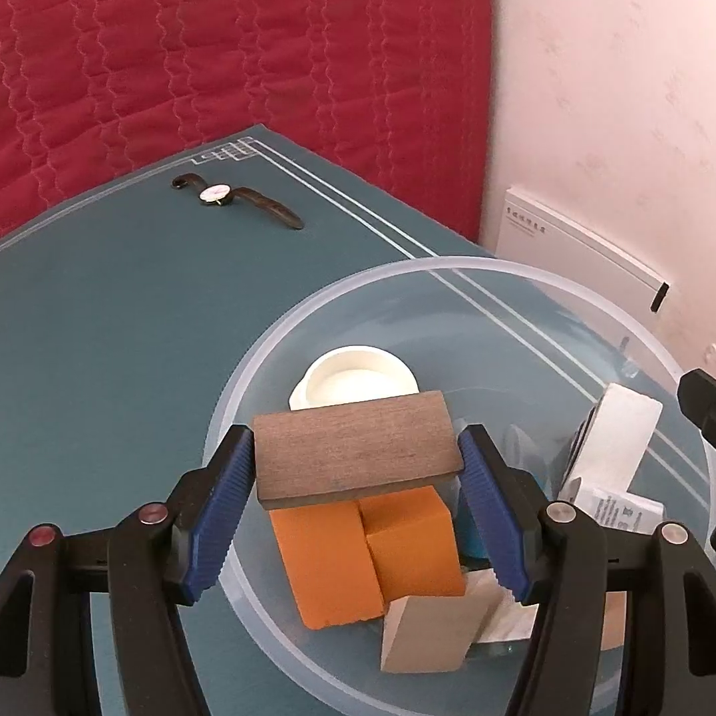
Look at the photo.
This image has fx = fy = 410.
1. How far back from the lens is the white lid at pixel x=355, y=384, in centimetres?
17.9 cm
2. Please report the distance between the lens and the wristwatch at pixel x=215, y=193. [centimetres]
34.9 cm
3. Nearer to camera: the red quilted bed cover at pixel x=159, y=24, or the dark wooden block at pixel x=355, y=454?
The dark wooden block
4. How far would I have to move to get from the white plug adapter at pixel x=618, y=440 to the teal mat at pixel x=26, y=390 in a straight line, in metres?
0.335 m
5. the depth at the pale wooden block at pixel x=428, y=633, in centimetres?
10.9 cm
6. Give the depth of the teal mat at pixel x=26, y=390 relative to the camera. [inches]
8.0 in
